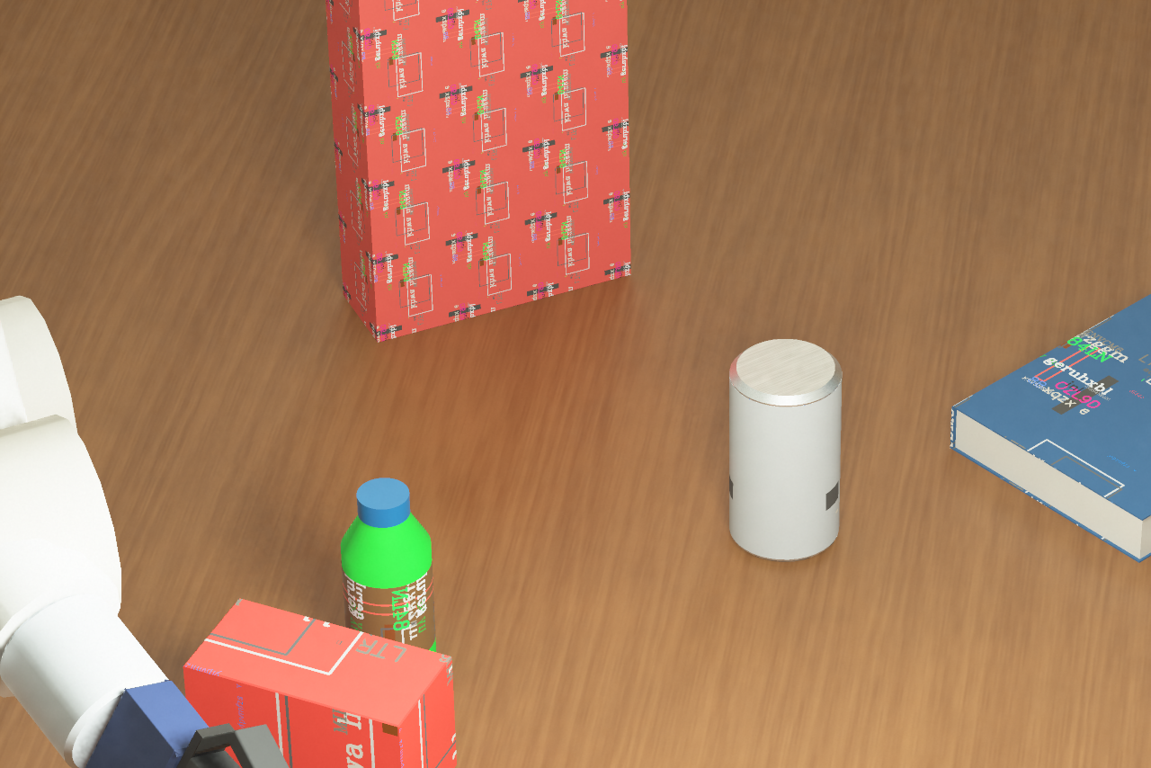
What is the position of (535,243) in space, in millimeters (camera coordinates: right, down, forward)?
(-26, -90, 2861)

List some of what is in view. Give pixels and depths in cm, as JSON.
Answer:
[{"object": "can", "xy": [784, 450], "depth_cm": 260.5}, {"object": "box", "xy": [325, 691], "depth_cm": 244.2}]

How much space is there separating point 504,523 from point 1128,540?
375 millimetres

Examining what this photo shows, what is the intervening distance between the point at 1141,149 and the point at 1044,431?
38.0cm

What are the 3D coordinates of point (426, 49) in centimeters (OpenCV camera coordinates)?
(-9.2, -20.6, 274.4)

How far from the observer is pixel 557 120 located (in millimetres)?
2816

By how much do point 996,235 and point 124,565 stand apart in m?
0.645

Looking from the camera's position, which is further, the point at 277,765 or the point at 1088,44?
the point at 1088,44

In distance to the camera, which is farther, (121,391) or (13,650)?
(121,391)

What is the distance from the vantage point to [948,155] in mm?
3020

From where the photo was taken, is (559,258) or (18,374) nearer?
(18,374)

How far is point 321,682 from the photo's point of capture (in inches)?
96.40

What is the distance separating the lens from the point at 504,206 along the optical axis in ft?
9.300

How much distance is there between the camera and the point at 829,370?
260.7 centimetres

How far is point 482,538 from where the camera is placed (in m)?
2.683

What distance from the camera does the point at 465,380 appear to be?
2.816 m

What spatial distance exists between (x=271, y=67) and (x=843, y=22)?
0.407m

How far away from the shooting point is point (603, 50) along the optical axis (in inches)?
110.30
